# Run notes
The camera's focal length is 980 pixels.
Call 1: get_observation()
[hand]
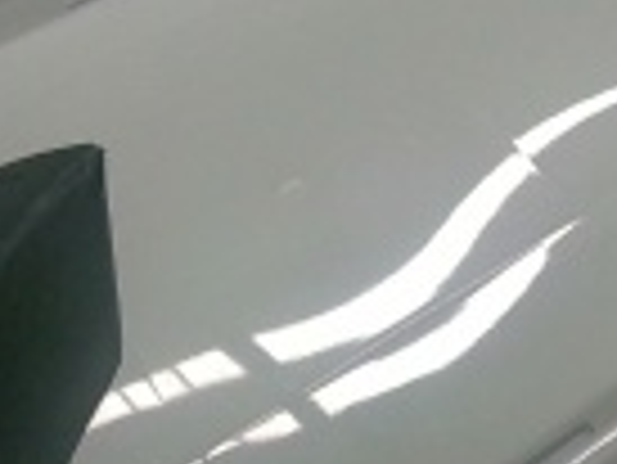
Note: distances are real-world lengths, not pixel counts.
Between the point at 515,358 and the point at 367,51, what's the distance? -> 96 mm
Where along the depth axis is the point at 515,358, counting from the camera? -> 208 mm
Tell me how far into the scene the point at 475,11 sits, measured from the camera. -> 266 mm
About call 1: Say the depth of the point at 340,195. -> 236 mm
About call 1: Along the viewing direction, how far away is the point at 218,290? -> 223 mm
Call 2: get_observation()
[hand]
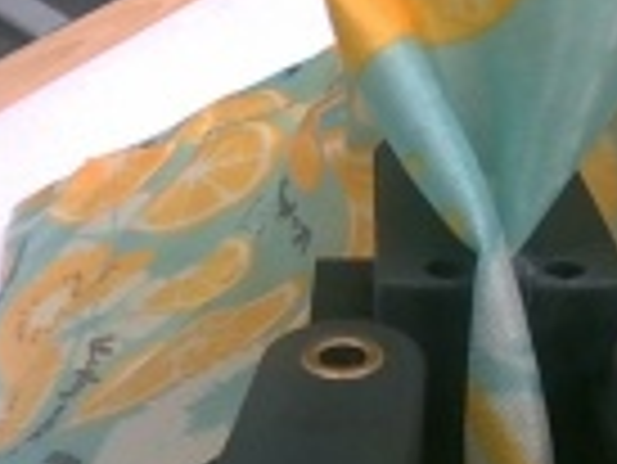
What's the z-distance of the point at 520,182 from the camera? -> 93 mm
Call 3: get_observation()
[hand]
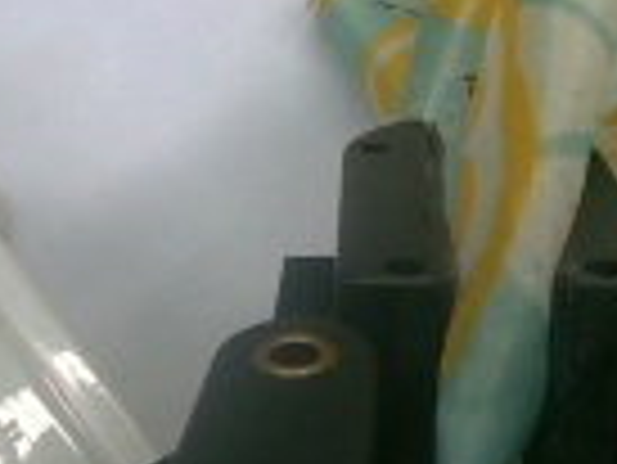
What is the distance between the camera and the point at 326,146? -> 166 mm
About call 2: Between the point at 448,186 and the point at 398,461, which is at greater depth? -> the point at 448,186
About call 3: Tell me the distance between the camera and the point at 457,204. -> 94 mm
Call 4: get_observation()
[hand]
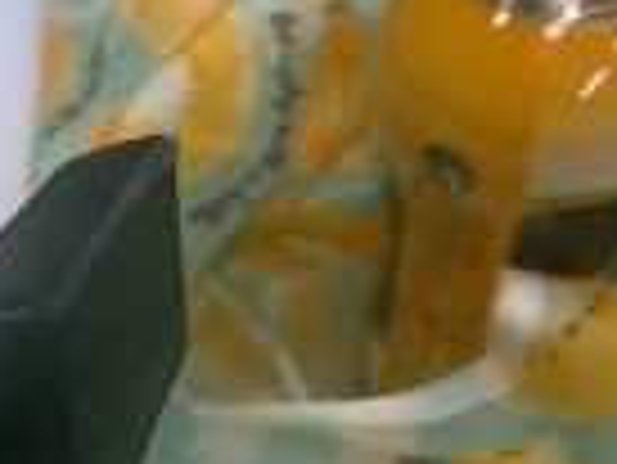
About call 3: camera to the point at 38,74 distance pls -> 173 mm
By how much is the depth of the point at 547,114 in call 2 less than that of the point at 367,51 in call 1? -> 168 mm
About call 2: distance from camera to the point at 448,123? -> 94 mm
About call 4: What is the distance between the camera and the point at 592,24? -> 141 mm
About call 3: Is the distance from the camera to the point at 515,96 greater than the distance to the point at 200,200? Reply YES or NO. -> NO
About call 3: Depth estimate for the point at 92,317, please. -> 153 mm
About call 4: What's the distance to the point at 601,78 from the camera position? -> 143 mm
